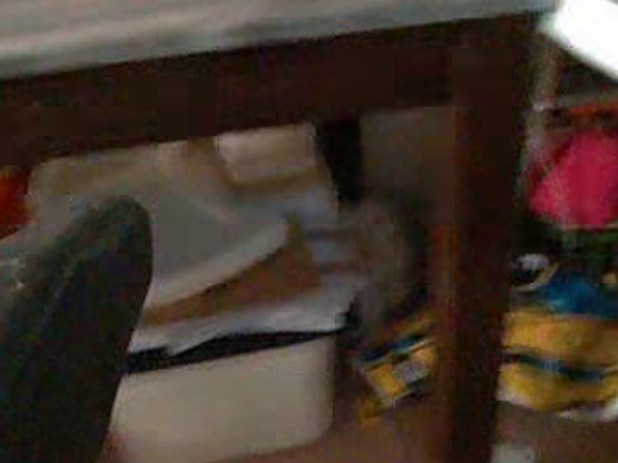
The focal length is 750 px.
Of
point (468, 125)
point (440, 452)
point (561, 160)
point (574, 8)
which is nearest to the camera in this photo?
point (574, 8)

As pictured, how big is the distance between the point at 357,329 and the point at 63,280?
948 millimetres

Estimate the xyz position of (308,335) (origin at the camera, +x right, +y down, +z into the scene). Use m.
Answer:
(0.000, 0.127, 0.931)

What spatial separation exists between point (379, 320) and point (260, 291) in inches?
7.34

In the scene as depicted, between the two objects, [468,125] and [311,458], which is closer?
[468,125]

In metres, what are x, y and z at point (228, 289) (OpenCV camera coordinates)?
(-0.098, 0.071, 0.944)

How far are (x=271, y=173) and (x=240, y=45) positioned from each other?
608 millimetres

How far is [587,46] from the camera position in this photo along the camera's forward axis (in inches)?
17.72

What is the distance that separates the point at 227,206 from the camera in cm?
102.7

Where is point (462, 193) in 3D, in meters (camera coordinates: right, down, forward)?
(0.121, -0.030, 0.583)

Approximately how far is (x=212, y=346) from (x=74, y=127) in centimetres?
47.4

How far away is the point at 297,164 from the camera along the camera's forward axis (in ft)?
3.543

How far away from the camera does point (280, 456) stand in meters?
1.043

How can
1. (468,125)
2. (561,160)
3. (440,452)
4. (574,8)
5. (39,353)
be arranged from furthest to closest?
(561,160) → (440,452) → (468,125) → (574,8) → (39,353)

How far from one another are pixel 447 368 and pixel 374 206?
0.374 meters

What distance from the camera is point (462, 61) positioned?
1.684 ft

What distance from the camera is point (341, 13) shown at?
472 millimetres

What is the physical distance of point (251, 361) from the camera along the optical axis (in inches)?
36.37

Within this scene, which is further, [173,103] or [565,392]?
[565,392]

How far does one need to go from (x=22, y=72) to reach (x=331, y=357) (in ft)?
1.989

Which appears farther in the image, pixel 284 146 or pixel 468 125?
pixel 284 146

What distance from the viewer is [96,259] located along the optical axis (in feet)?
0.272

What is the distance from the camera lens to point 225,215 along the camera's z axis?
101.1cm
